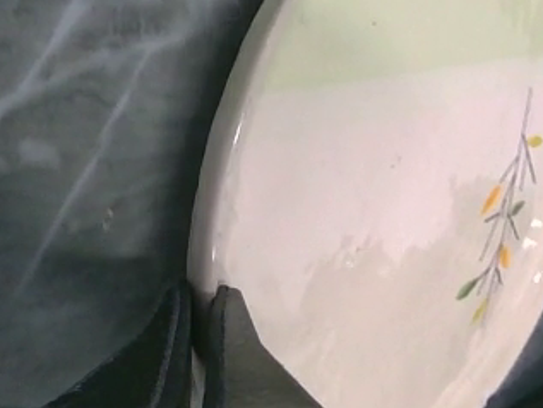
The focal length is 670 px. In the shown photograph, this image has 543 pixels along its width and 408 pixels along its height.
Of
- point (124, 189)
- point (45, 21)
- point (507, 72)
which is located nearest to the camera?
point (45, 21)

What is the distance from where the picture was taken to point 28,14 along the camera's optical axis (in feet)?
0.409

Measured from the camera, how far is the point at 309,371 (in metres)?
0.201

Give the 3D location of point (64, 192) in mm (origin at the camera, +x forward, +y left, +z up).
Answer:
(141, 44, 2)

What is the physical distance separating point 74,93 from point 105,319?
0.055 meters

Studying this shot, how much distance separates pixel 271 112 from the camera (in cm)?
16.1

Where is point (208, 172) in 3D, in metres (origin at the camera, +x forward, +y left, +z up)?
(0.150, 0.014, 0.007)

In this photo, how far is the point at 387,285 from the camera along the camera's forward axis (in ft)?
0.714

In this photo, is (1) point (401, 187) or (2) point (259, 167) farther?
(1) point (401, 187)

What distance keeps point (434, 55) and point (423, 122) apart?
0.020 m

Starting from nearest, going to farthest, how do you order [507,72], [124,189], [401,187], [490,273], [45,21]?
[45,21]
[124,189]
[401,187]
[507,72]
[490,273]

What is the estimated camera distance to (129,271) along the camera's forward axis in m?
0.159

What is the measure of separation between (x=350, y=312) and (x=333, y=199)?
1.62 inches

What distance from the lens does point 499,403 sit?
334 millimetres

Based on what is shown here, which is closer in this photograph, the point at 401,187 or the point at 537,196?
the point at 401,187

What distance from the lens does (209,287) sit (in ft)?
0.486

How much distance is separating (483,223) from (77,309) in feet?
0.516

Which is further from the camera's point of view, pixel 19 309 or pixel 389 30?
pixel 389 30

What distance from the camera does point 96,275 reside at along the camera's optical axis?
15.3 cm

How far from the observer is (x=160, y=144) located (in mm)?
154

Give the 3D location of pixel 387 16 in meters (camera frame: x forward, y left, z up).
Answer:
(0.180, -0.030, 0.049)

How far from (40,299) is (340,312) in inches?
3.66
